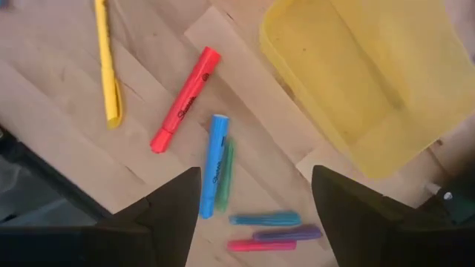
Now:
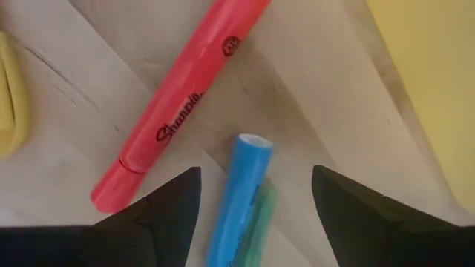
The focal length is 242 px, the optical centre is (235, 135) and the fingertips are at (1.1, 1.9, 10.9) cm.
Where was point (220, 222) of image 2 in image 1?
[208, 156]
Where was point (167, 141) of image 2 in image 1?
[182, 117]
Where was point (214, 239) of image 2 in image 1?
[206, 166]
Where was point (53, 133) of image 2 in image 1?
[130, 118]
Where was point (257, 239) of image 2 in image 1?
[228, 167]
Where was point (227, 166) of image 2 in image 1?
[209, 129]
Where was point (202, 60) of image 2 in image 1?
[195, 82]
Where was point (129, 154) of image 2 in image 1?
[166, 123]
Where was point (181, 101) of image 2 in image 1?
[187, 100]
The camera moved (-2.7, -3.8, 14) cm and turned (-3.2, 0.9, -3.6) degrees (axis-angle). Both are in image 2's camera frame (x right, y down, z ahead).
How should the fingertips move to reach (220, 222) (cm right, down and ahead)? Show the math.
Same point in image 1: (208, 156)
Lens distortion: small
Without the rotation = (208, 156) rotated by (3.2, -0.9, 3.6) degrees = (203, 141)
Shift in y = 141 - 222 = -81 px
Pixels from centre = 141 - 135 = 6 px
Depth = (focal length · move down - pixels from centre · move ahead) / shift = (242 · (-3.8) - 6 · 14) / (-81) = (-919.6 - 84) / (-81) = -1003.6 / (-81) = 12.4 cm
Right of the camera = (x - centre x) · depth / focal length = (220 - 235) · 12.4 / 242 = -0.8 cm
Down from the camera = (y - centre y) · depth / focal length = (222 - 135) · 12.4 / 242 = 4.5 cm
Offset = (right, down, depth) - fingertips = (-0.8, 4.5, 12.4) - (1.1, 1.9, 10.9) = (-1.9, 2.6, 1.5) cm
If I closed now, would that point be between the fingertips? no
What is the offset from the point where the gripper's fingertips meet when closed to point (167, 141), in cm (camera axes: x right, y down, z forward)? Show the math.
Same point in image 1: (182, 117)
Lens distortion: small
Without the rotation = (182, 117) rotated by (3.2, -0.9, 3.6) degrees = (179, 100)
Shift in y = 100 - 141 = -41 px
Pixels from centre = 100 - 135 = -35 px
Depth = (focal length · move down - pixels from centre · move ahead) / shift = (242 · (-3.8) - (-35) · 14) / (-41) = (-919.6 - (-490)) / (-41) = -429.6 / (-41) = 10.5 cm
Right of the camera = (x - centre x) · depth / focal length = (167 - 235) · 10.5 / 242 = -3.0 cm
Down from the camera = (y - centre y) · depth / focal length = (141 - 135) · 10.5 / 242 = 0.3 cm
Offset = (right, down, depth) - fingertips = (-3.0, 0.3, 10.5) - (1.1, 1.9, 10.9) = (-4.1, -1.6, -0.4) cm
If I closed now, would that point be between the fingertips? maybe
